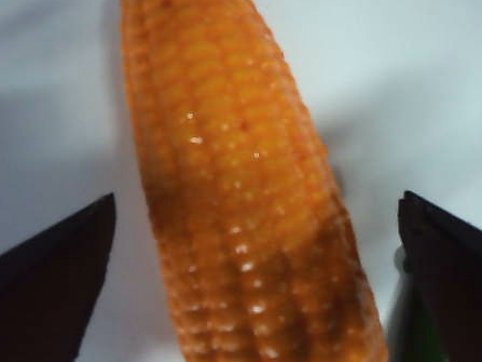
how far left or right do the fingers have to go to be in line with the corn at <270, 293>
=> 0.3 centimeters right
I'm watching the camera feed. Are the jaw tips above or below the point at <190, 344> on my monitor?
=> above
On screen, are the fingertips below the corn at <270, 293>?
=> no
